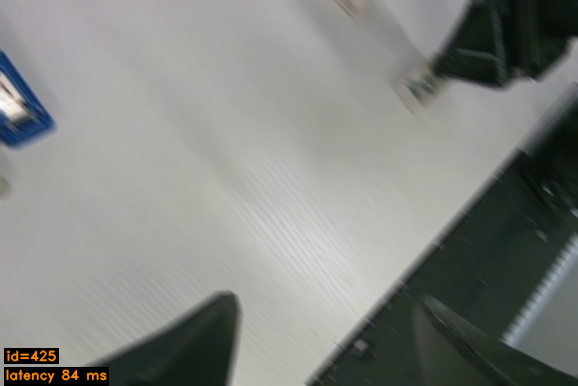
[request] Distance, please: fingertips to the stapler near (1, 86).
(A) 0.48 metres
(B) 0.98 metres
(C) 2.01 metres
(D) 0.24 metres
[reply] (D)
